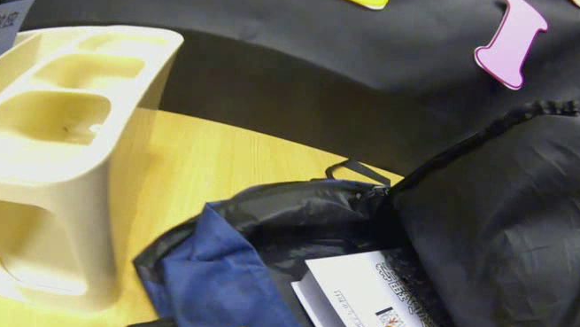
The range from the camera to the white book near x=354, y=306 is 19.2 cm.
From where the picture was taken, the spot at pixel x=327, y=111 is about 52.7 cm away.
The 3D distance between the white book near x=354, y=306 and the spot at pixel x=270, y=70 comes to 42.7 cm.
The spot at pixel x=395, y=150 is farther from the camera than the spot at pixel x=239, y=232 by 36.0 cm.
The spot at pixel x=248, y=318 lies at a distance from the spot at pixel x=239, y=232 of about 8.1 cm.
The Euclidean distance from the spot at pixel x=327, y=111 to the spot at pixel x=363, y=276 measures 37.7 cm.
